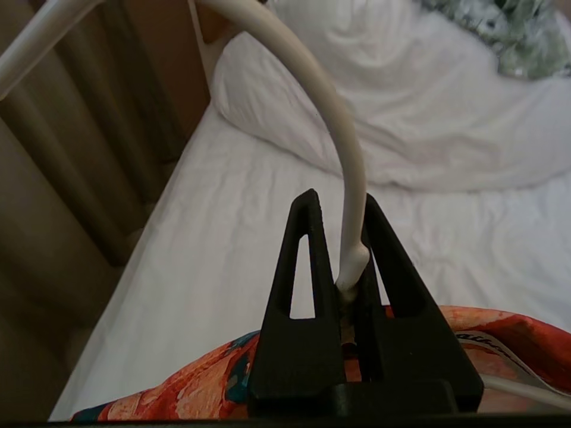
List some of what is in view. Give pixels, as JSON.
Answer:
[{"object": "hanger", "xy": [333, 119]}]

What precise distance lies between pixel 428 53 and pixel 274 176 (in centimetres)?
42.9

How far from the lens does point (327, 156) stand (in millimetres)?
906

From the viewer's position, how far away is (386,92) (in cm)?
81.0

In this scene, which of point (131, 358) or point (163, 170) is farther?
point (163, 170)

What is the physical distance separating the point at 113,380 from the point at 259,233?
36.8 cm

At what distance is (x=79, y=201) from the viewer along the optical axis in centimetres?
153.8

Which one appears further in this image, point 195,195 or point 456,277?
point 195,195

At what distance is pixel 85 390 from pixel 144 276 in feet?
0.73

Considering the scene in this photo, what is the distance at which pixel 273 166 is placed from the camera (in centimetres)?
98.6

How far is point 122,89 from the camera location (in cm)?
182.0

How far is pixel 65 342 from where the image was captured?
4.864 feet

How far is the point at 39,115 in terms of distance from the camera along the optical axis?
1.34 m

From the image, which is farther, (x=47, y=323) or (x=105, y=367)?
(x=47, y=323)

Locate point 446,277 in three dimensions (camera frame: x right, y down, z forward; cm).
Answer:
(28.4, 11.3, 67.0)

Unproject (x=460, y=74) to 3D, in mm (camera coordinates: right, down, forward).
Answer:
(345, -276, 754)

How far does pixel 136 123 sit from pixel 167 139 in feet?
0.63

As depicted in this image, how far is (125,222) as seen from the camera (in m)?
1.81
